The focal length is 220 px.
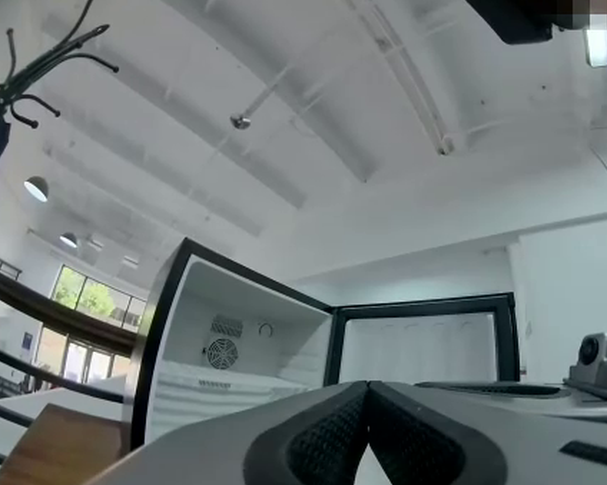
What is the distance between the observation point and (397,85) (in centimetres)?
202.4

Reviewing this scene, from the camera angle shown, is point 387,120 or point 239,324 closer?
point 239,324

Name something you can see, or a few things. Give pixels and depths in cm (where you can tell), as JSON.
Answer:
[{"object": "dark railing", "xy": [7, 289]}, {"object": "white fridge", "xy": [235, 348], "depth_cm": 60.3}]

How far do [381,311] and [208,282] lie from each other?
0.41 meters

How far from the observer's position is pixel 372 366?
1.430 ft

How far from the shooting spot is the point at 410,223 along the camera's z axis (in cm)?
244.9

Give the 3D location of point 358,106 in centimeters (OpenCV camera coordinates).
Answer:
(59.6, -173.5, 251.2)

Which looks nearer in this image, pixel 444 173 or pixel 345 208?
pixel 444 173

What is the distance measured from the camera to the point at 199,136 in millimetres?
3288

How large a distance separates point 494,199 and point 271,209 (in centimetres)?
383.4

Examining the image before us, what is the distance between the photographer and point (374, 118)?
256.5cm

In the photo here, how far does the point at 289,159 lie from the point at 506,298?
3.55m

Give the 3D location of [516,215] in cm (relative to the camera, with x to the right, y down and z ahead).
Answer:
(199.5, -36.2, 145.9)

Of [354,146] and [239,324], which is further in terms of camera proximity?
[354,146]

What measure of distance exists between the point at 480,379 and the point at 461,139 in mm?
3001

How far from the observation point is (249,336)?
64.0cm

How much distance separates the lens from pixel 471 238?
5.767 ft

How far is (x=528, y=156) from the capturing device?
153.4 cm
